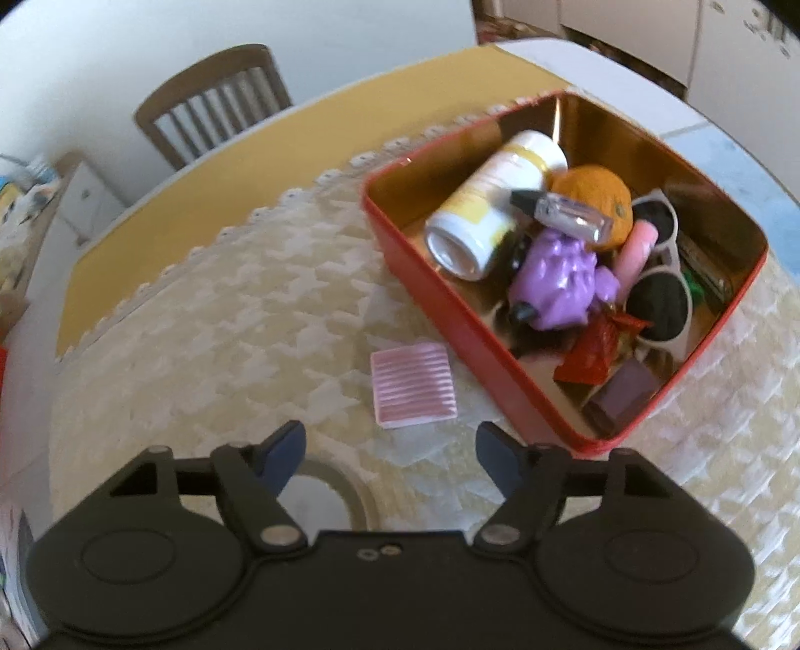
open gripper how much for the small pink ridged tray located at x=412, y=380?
4.3 centimeters

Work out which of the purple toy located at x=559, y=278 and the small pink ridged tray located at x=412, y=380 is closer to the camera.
The purple toy

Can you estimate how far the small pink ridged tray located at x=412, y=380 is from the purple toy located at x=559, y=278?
9.4 centimeters

